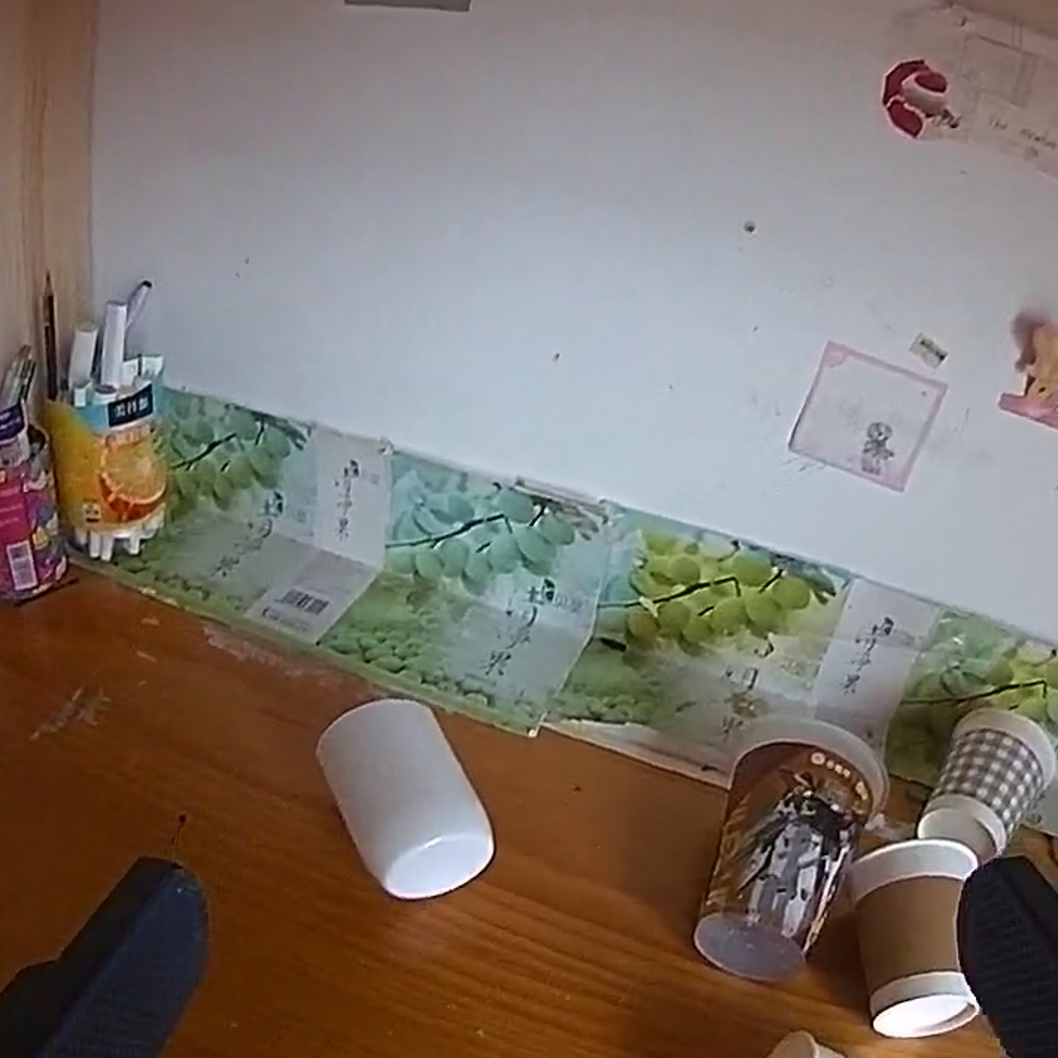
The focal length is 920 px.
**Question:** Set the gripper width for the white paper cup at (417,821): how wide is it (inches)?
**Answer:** 2.4 in

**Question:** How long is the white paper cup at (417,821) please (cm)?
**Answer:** 10.0 cm

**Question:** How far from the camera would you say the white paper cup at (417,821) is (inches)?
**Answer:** 15.7 in

